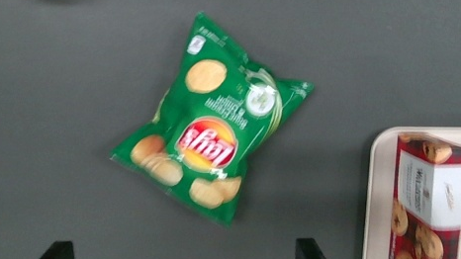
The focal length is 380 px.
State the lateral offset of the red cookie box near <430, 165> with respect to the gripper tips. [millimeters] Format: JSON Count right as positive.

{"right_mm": 262}

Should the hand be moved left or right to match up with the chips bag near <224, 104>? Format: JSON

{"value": "right"}

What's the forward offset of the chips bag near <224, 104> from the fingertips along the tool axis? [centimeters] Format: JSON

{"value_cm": 26.6}

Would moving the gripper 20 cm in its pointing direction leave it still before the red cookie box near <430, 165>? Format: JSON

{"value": true}

